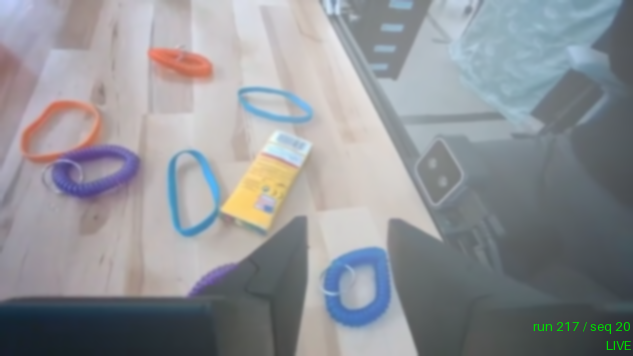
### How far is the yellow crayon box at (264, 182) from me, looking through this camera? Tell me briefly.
Maybe 243 mm.

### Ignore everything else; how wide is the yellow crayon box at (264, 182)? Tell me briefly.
About 36 mm, judging by the image.

